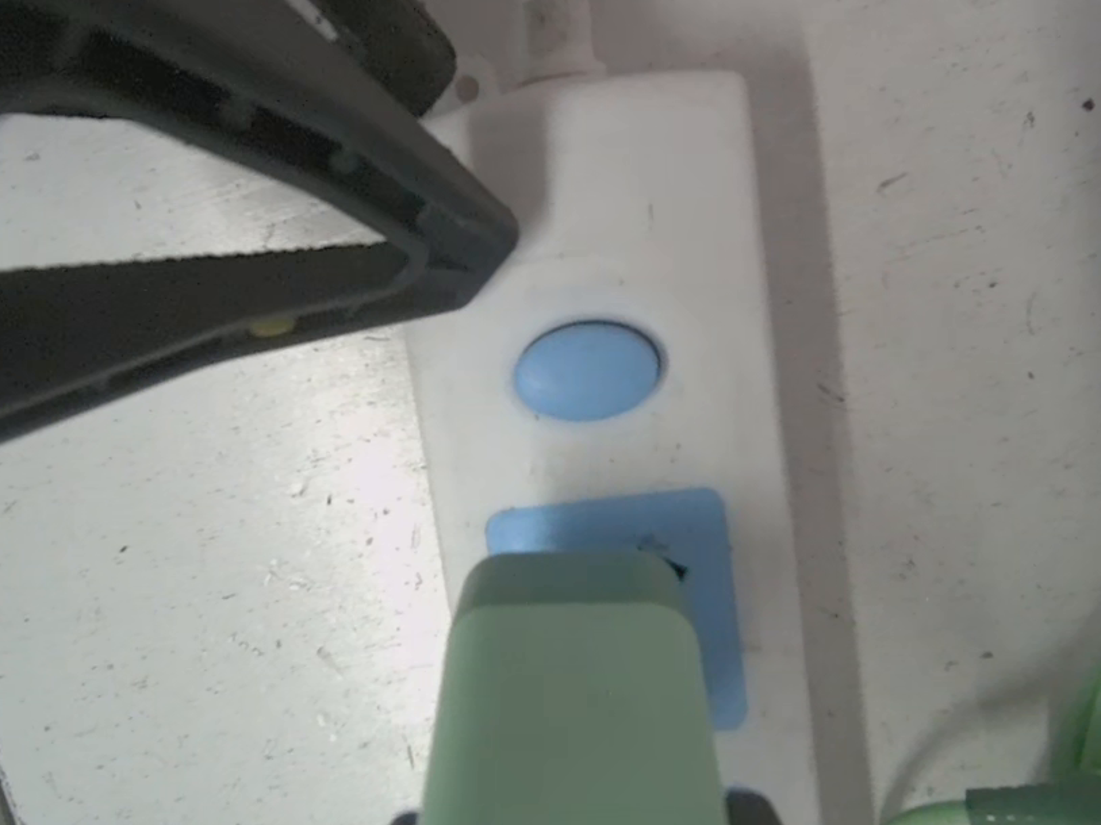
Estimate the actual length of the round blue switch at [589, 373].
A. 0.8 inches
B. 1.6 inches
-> A.
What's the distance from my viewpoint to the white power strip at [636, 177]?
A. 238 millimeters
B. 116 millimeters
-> B.
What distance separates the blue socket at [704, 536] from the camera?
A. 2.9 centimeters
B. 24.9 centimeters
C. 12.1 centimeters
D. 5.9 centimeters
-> C.
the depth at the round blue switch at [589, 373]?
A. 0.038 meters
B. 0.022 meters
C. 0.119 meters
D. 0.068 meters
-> C.
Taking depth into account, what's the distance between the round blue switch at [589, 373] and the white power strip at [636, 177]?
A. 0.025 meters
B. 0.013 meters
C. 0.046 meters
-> A.
